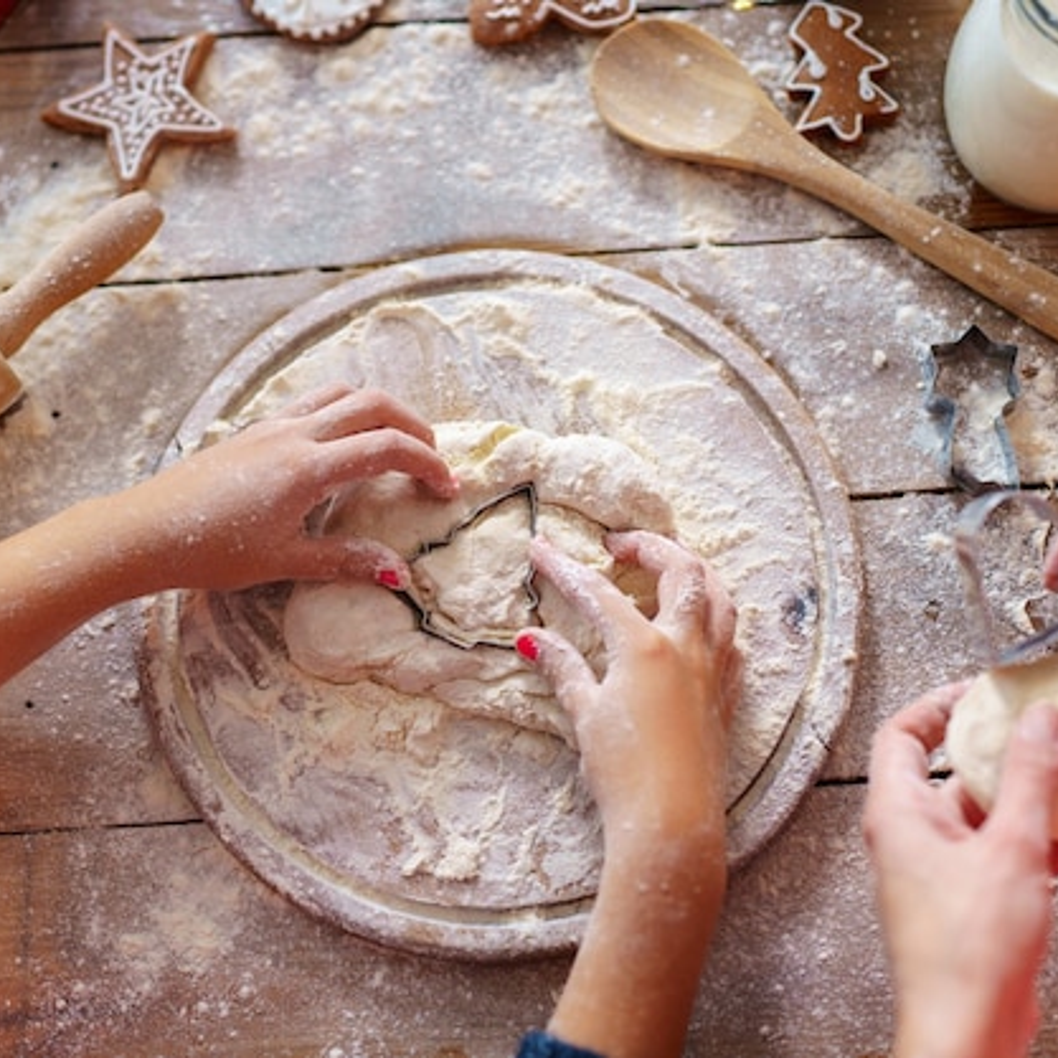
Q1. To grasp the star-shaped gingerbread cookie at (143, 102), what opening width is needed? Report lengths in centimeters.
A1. 8 cm

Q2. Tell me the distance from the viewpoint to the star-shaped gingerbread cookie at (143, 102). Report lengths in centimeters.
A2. 93 cm

